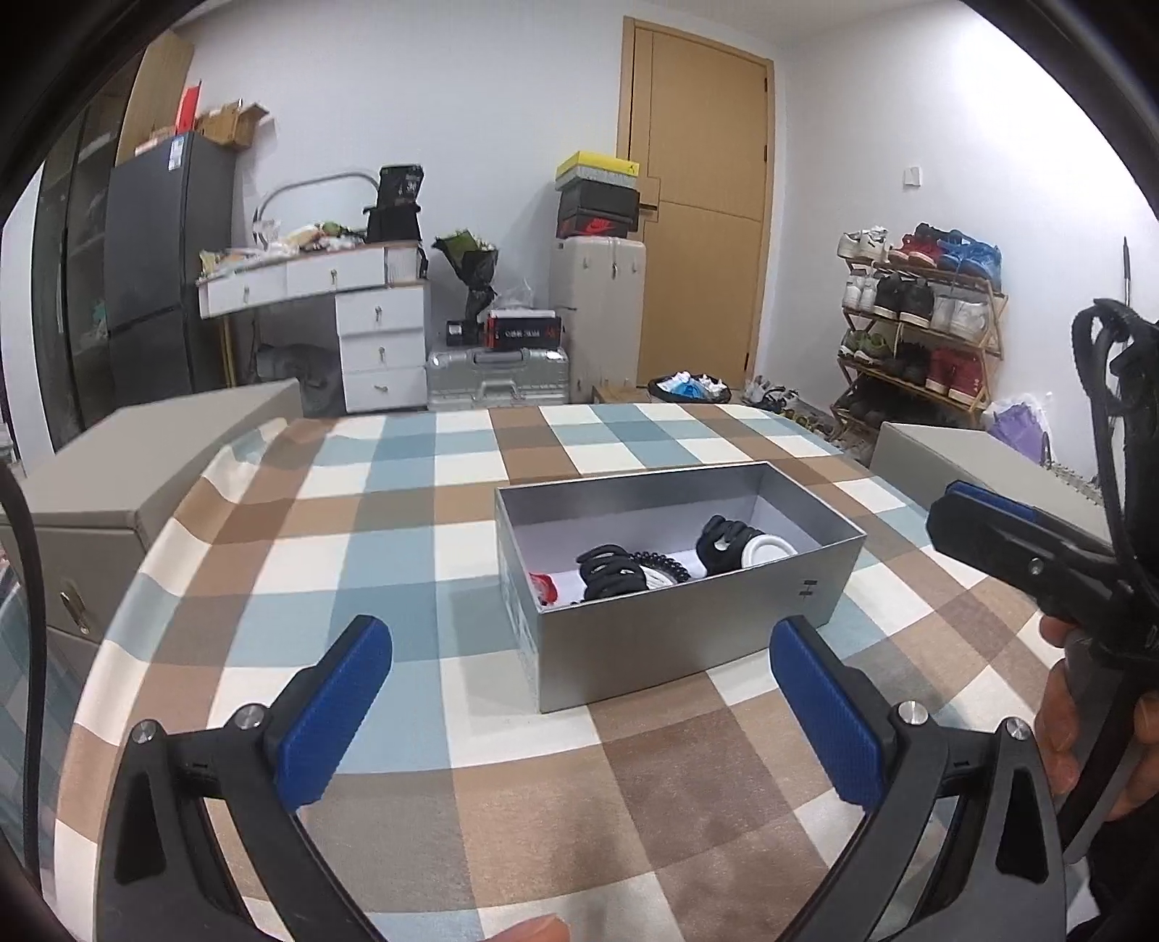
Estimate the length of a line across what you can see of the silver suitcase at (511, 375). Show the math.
Actual span ~ 45.4 cm
Edge pixels: (427, 380), (567, 373)
Apparent span = sqrt((567 - 427)**2 + (380 - 373)**2) = 140 px
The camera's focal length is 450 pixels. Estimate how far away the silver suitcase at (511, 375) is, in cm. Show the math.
Distance from the camera = focal length * actual span / apparent span = 450 * 45.4 / 140 = 145.9 cm
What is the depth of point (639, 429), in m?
0.497
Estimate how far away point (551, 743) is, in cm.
16.4
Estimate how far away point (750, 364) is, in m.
2.315
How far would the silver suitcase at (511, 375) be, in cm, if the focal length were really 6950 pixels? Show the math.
Distance from the camera = focal length * actual span / apparent span = 6950 * 45.4 / 140 = 2253.8 cm
